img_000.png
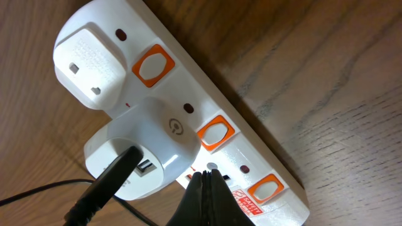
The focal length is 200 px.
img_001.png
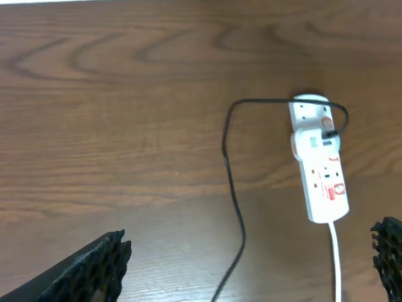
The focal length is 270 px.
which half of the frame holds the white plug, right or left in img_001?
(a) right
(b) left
a

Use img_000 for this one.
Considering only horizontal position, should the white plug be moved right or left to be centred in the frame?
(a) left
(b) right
b

